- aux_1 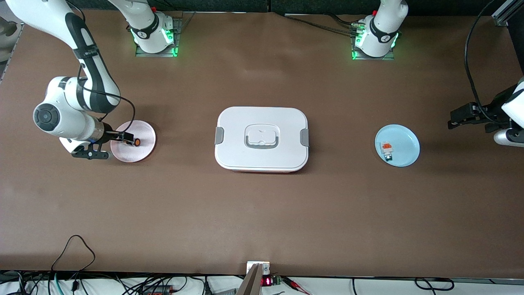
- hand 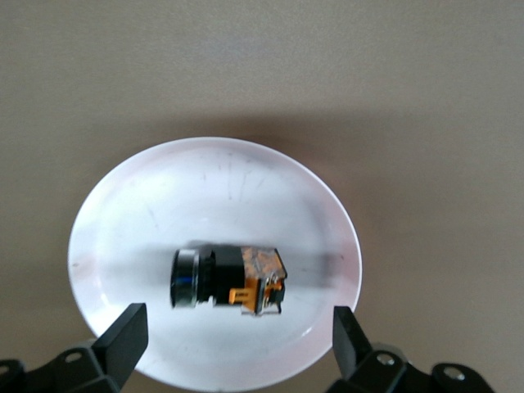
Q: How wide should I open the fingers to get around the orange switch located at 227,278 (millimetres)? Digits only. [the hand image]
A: 37
